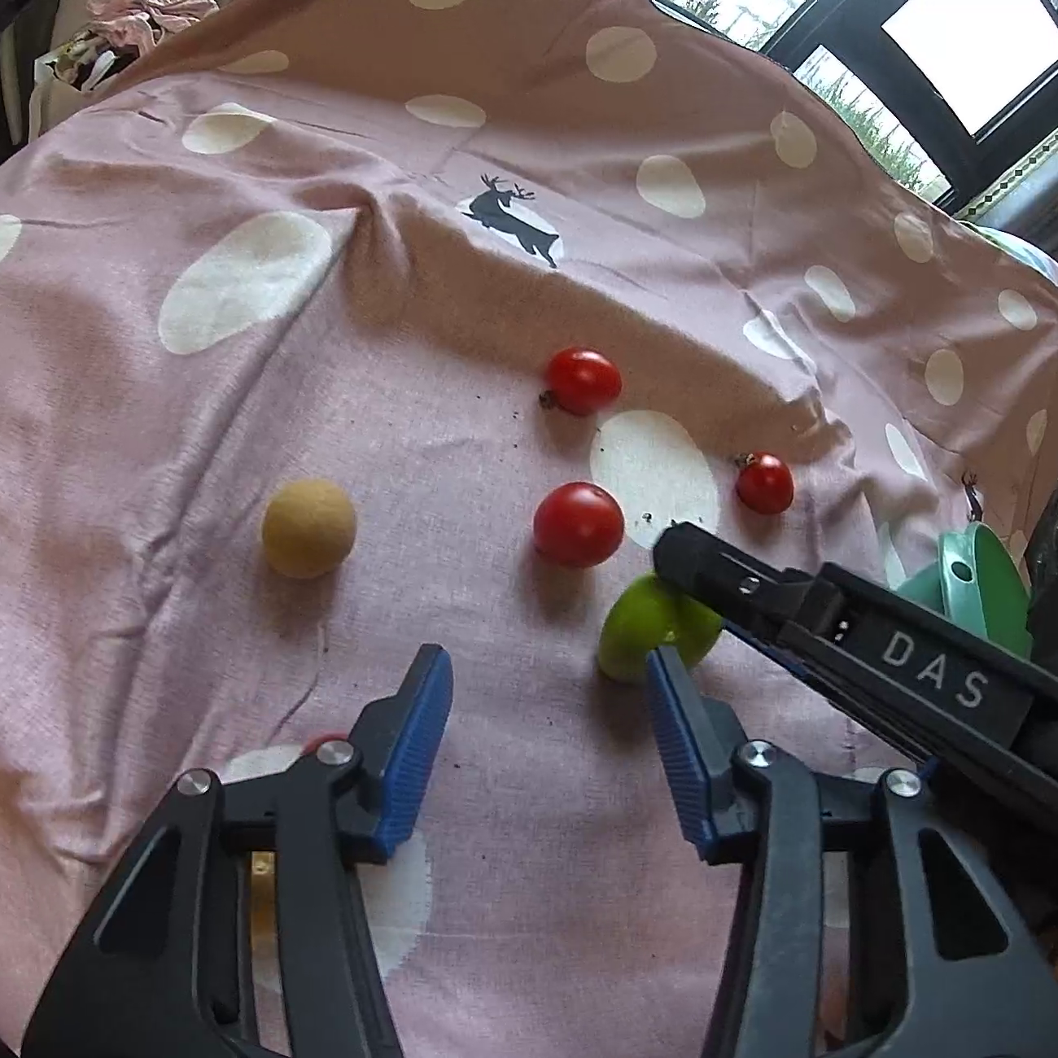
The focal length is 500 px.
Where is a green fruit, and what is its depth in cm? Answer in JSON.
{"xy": [652, 615], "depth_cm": 14.0}
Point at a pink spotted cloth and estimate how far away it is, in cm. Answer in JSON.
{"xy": [259, 269], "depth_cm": 13.1}
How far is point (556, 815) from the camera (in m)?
0.127
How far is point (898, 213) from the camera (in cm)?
40.0
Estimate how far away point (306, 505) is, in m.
0.114
